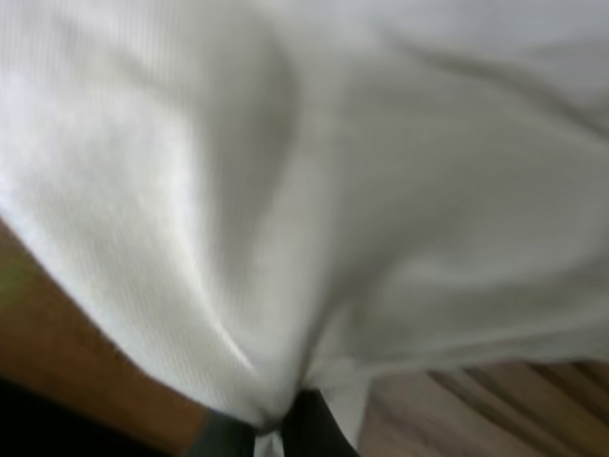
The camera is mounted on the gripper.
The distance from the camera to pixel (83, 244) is 10.1 cm.
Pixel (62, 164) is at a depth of 9.4 cm.
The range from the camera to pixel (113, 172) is 9.5 cm.
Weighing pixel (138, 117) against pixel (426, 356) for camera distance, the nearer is pixel (138, 117).
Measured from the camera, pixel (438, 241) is 10.5 cm away.
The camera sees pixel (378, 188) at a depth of 9.9 cm.
